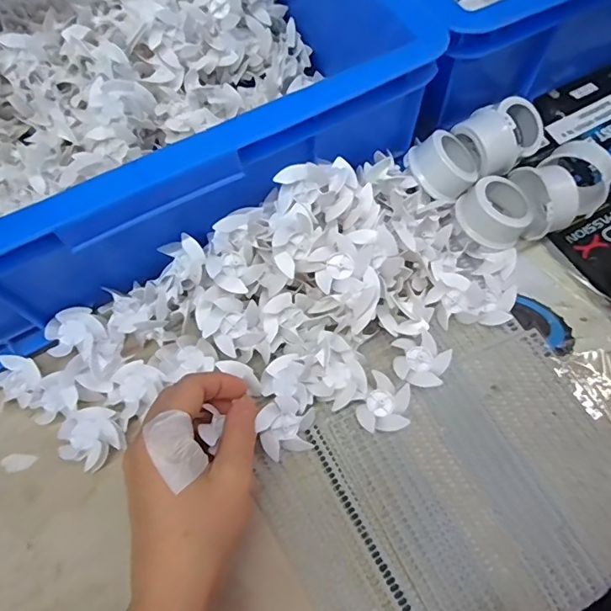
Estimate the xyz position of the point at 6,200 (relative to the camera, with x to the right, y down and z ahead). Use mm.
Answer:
(-229, -80, 372)

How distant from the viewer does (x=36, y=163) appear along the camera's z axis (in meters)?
0.370

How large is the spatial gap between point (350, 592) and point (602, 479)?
0.564 feet

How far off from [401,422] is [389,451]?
2.2 cm

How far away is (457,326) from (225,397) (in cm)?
17.4

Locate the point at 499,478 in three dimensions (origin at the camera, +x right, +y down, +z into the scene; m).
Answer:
(0.123, 0.110, 0.308)

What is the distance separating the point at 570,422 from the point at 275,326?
20.6cm

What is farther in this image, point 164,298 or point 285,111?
point 164,298

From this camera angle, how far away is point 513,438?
12.57 inches

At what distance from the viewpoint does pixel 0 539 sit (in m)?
0.309

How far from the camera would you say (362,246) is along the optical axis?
0.325 m

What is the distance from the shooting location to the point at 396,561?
0.950ft

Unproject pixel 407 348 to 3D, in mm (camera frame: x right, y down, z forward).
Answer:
(71, 30, 335)

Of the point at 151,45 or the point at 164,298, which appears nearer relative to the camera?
the point at 164,298

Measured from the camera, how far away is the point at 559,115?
1.396 feet

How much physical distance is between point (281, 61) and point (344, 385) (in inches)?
11.27

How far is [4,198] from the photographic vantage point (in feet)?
1.225

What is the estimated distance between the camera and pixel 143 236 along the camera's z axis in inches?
13.76

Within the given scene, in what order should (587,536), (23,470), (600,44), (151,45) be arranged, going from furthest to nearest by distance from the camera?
(600,44)
(151,45)
(23,470)
(587,536)

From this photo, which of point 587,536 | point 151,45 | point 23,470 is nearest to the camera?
point 587,536

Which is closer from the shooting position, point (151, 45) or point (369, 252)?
point (369, 252)

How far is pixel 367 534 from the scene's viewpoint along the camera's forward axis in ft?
0.972
